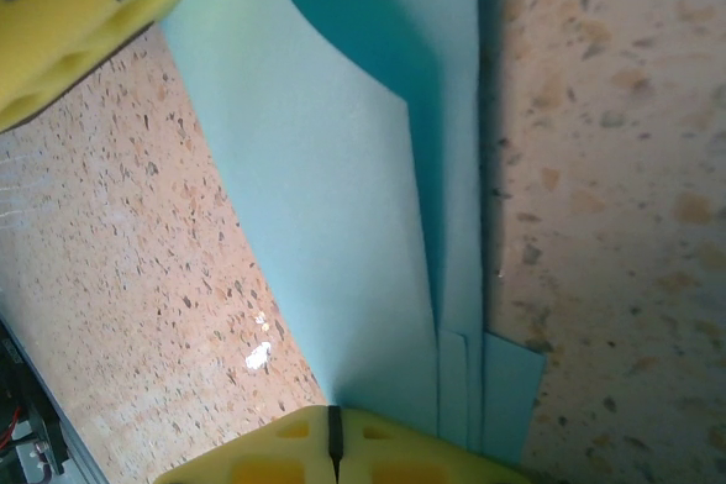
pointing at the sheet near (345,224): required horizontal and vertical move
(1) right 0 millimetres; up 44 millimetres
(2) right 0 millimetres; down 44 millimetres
(1) right 0 millimetres; up 44 millimetres

